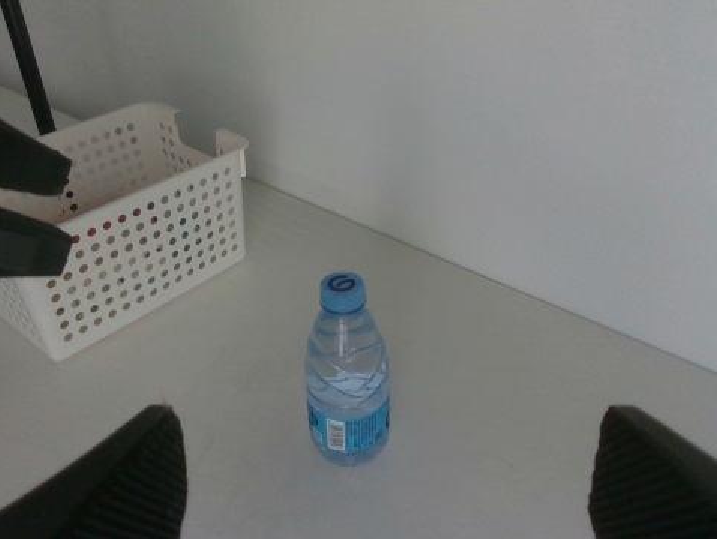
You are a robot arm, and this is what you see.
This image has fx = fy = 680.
Width-wise, the bottle at pixel (350, 373) comes in at 6.0 centimeters.
Between the dark pole at pixel (24, 60) and the bottle at pixel (350, 373), the one that comes first in depth is the bottle.
From where the picture was taken, the dustbin at pixel (117, 225) is about 60.9 centimeters away.
